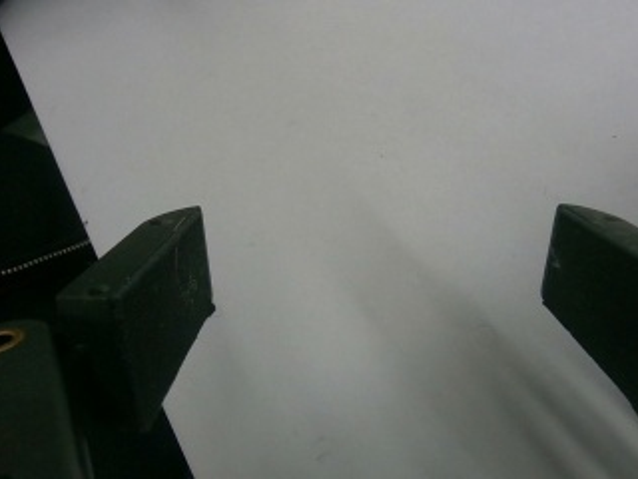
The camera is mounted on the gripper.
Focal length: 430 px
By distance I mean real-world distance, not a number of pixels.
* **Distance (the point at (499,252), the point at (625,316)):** 6.8 centimetres.
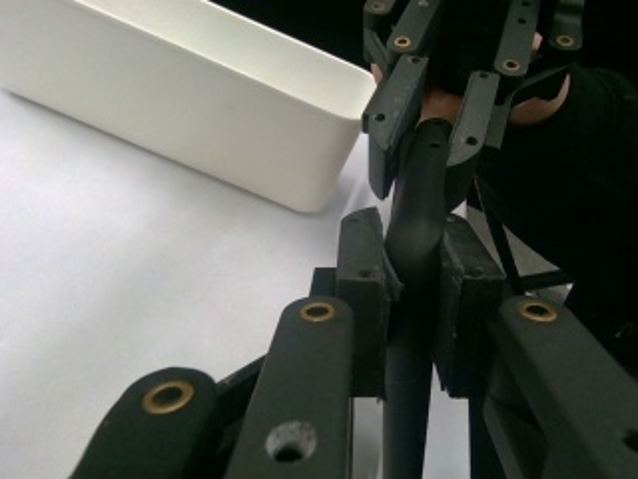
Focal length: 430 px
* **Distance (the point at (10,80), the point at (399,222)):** 35.3 centimetres.
